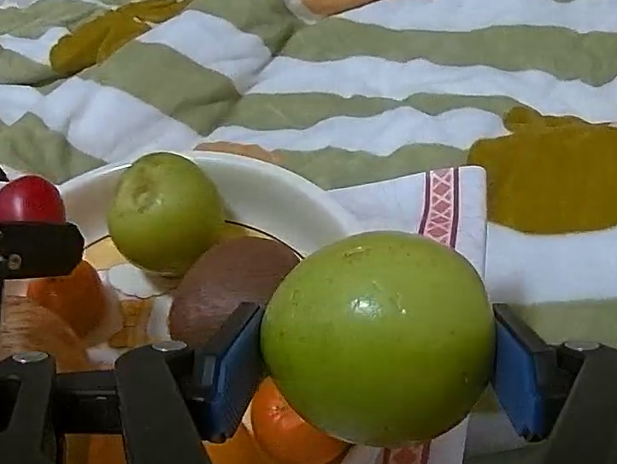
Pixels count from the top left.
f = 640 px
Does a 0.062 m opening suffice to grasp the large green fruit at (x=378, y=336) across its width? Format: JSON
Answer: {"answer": true}
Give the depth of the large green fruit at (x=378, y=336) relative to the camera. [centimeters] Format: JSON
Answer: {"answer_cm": 11.5}
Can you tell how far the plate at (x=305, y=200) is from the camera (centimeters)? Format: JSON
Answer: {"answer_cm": 26.9}
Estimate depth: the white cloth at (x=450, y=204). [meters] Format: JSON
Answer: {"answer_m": 0.316}
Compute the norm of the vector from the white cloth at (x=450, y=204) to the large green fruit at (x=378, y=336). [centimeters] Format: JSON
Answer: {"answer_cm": 20.5}
